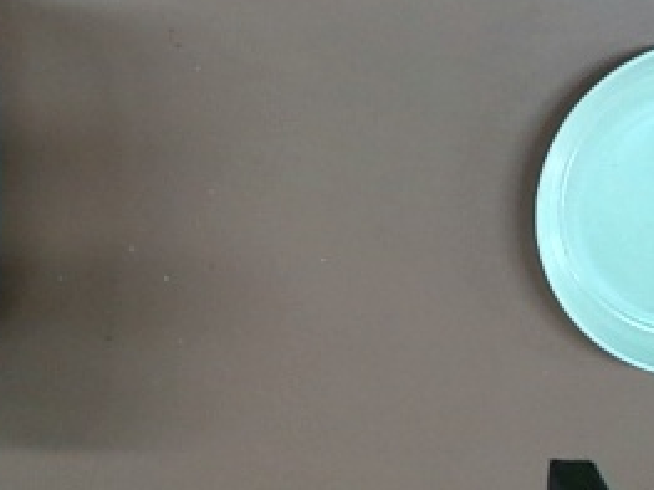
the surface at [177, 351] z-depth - 0.602 m
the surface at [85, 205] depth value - 0.580 m
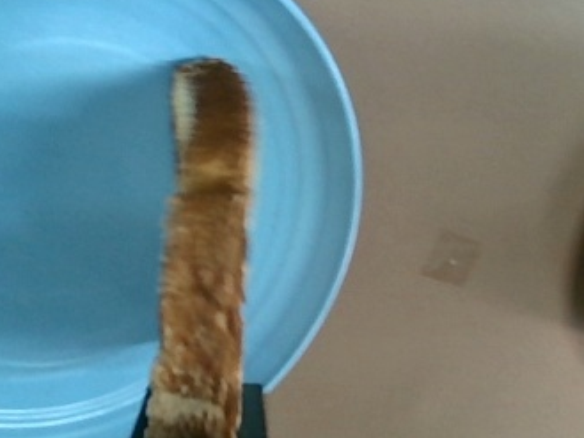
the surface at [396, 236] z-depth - 0.305 m
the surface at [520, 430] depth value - 0.408 m
